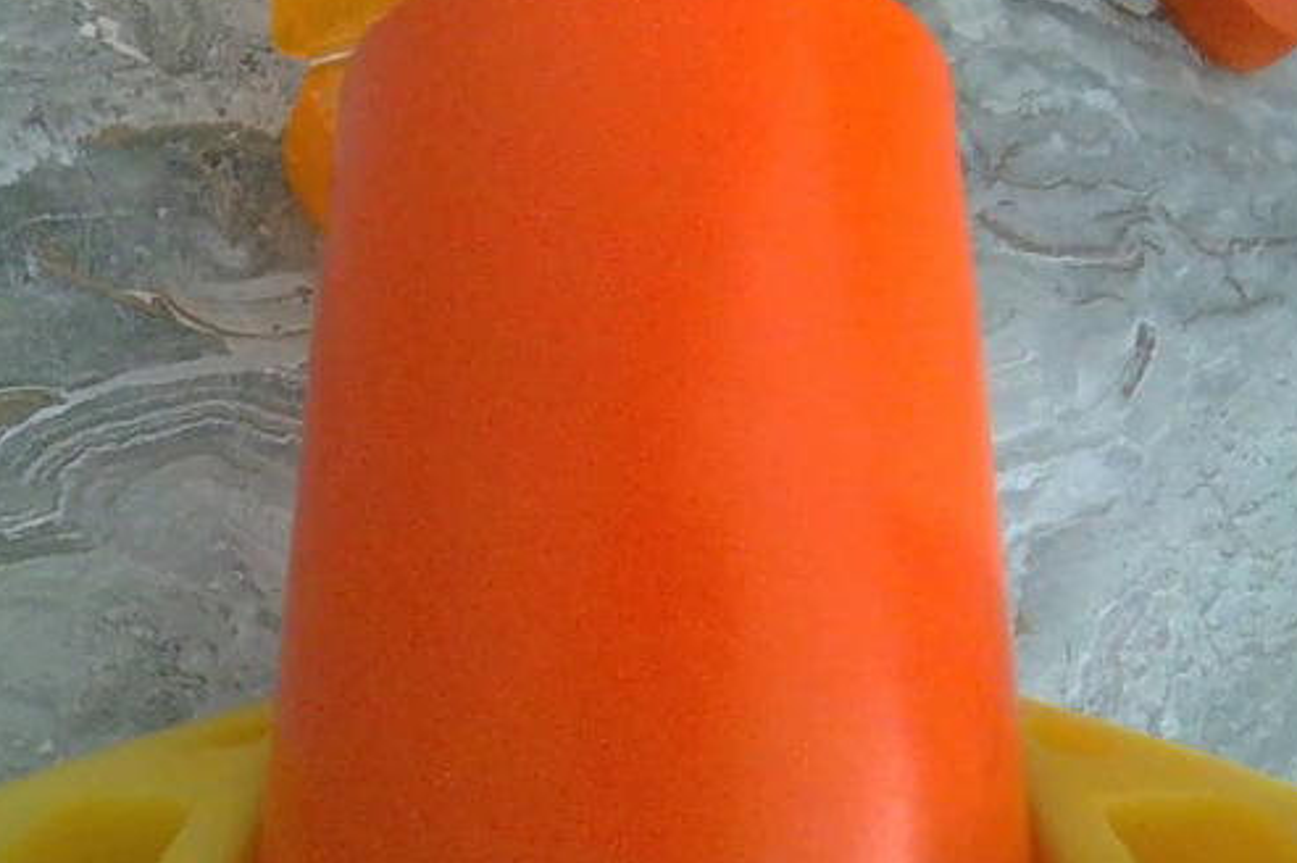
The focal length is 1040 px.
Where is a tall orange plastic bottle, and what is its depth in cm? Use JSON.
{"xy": [651, 690], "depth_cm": 5.5}
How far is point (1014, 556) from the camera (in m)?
0.193
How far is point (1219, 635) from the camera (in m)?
0.211
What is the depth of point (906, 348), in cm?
6.7
